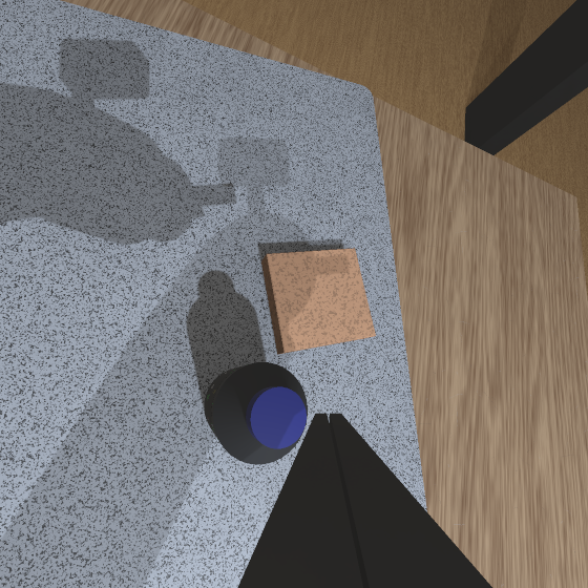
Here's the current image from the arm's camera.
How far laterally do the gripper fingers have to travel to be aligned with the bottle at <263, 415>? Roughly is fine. Left: 3 cm.
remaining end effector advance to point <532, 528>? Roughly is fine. Around 16 cm.
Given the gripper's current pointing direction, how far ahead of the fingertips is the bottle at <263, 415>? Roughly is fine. Around 5 cm.
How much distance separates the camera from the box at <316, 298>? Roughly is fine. Around 30 cm.
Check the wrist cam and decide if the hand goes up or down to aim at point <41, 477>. Down.
